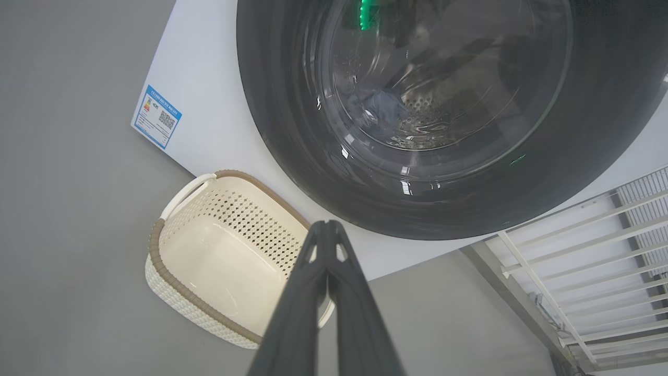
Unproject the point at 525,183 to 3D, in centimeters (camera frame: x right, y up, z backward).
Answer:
(25.0, -0.3, -32.9)

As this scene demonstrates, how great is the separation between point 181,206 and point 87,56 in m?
0.415

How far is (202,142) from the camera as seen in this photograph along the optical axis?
0.453 metres

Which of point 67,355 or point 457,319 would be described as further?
point 457,319

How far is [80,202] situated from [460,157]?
0.572 metres

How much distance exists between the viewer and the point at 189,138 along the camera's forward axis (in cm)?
45.5

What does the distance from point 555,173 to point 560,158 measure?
2.0 cm

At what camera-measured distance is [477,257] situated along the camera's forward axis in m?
1.346

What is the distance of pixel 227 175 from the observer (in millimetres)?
434

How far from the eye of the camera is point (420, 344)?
2.402 feet

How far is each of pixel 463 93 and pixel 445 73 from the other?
37mm

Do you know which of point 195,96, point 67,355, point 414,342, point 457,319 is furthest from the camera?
point 457,319

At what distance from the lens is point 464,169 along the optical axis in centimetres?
36.4

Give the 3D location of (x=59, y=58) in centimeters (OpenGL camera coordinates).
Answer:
(-51.4, 23.1, -44.6)

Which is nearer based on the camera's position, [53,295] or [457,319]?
[53,295]

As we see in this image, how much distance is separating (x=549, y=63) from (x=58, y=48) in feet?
2.601

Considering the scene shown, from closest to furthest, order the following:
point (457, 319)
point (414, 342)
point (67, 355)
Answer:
point (67, 355), point (414, 342), point (457, 319)

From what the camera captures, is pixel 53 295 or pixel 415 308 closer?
pixel 53 295

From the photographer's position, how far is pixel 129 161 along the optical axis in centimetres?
45.2

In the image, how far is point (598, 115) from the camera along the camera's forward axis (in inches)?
10.47

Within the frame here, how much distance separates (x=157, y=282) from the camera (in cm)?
30.6

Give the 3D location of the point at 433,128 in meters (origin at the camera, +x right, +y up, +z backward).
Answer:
(0.148, 0.078, -0.378)

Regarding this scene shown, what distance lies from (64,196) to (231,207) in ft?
0.806
